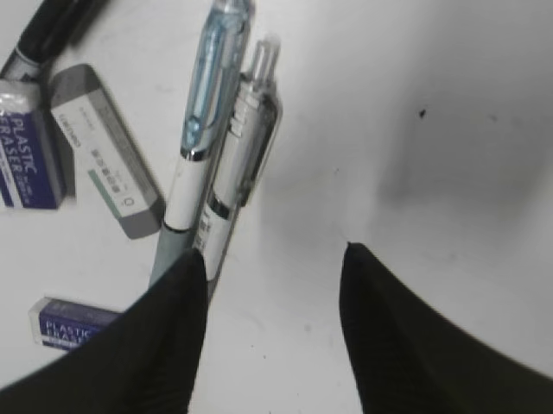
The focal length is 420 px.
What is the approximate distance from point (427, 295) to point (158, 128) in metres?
0.12

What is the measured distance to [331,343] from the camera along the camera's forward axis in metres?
0.18

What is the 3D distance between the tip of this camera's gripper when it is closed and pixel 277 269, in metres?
0.05

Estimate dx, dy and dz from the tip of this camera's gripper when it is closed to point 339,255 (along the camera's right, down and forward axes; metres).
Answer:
(0.025, 0.000, 0.044)

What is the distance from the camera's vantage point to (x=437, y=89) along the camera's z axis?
13.3 cm

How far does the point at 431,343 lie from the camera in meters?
0.07

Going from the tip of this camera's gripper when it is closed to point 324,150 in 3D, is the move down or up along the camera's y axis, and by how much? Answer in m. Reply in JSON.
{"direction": "up", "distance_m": 0.039}

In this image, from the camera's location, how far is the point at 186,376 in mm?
101

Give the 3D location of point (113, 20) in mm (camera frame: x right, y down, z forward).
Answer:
(-53, -55, 138)

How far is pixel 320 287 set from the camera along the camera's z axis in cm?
17.3

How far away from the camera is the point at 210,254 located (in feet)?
0.55

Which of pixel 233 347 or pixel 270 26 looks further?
pixel 233 347

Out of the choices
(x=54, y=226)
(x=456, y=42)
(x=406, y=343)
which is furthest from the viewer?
(x=54, y=226)

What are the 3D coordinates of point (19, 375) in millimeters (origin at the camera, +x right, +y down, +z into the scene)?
(-139, 100, 230)

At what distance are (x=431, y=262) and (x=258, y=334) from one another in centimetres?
8.1

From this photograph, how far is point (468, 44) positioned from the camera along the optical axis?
12.6cm

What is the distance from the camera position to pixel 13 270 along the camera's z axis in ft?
0.64

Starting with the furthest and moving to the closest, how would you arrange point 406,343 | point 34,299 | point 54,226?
point 34,299 → point 54,226 → point 406,343

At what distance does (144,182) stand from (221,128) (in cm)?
3.7

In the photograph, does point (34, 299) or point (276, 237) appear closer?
point (276, 237)

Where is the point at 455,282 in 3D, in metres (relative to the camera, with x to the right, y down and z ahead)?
(0.067, 0.035, 0.162)

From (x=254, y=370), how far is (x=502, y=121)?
0.15 meters

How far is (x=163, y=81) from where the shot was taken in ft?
0.47

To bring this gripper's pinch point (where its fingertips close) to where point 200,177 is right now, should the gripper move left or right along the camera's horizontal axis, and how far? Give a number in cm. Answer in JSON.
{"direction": "left", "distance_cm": 2.7}

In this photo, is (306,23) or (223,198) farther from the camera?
(223,198)

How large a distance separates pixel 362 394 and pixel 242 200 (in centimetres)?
8.0

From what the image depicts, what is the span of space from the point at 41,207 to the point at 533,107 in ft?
0.57
